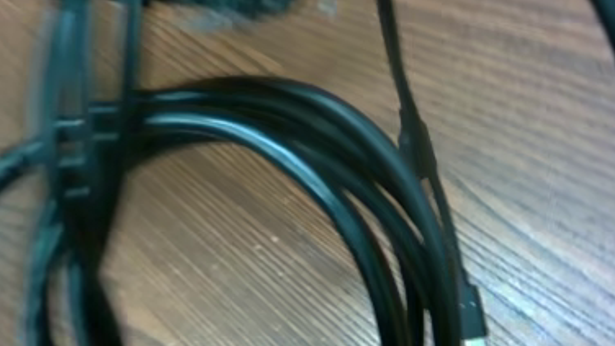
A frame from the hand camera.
**Question:** Determine whether the spot at pixel (134, 292) is positioned at a distance of less than 100 millimeters from the camera. Write 1 for yes and 0 for no.
**Answer:** 0

**Question:** Quick one: depth of the spot at pixel (473, 268)? Use mm.
**Answer:** About 270 millimeters.

**Question:** What distance is the spot at pixel (134, 178) from the camera at? Use mm.
**Answer:** About 330 millimeters.

**Question:** Given 200 millimeters, is the spot at pixel (300, 39) nearer the camera than that? Write 1 for yes and 0 for no.
**Answer:** 0

**Question:** The spot at pixel (502, 26) is how far from the camera? Use mm.
**Answer:** About 308 millimeters.

**Question:** Please give distance of the spot at pixel (502, 26) from the spot at pixel (321, 333). Use mm.
**Answer:** About 191 millimeters.

